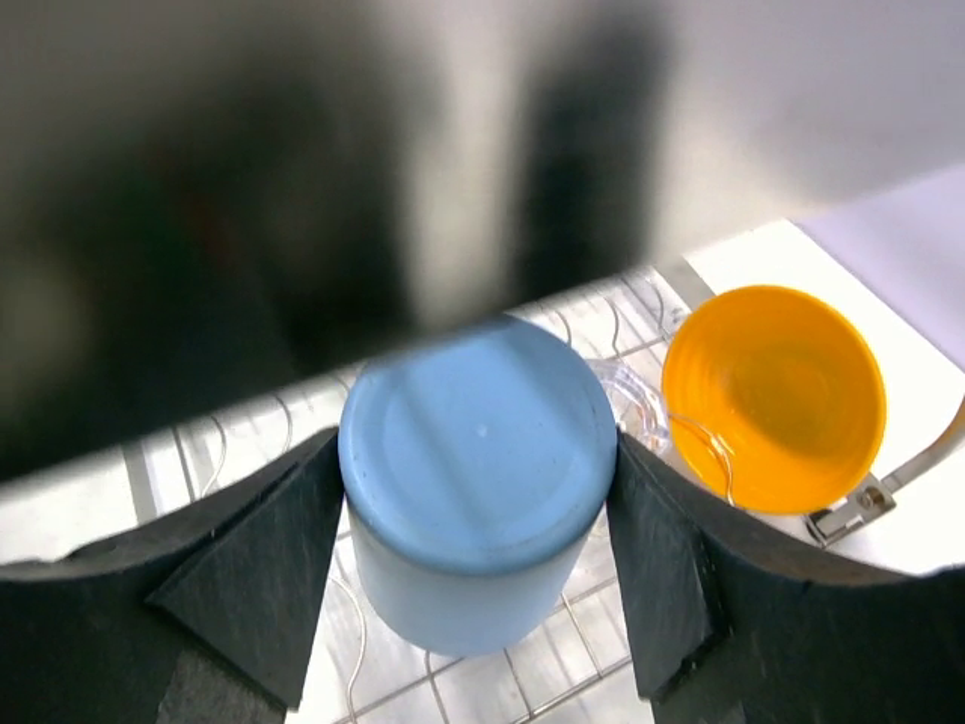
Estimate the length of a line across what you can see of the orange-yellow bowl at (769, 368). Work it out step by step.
Actual size ≈ 12.4 cm
Edges: (754, 287), (797, 514)
Size in pixels = sqrt((797 - 754)^2 + (514 - 287)^2) = 231 px
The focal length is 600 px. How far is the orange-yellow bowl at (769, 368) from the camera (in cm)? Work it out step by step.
Depth = focal length * actual size / size in pixels = 600 * 12.4 / 231 = 32.2 cm
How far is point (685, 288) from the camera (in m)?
0.492
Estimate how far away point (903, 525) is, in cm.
39.7
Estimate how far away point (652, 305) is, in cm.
48.3
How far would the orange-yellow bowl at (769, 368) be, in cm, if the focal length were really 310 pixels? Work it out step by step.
Depth = focal length * actual size / size in pixels = 310 * 12.4 / 231 = 16.6 cm
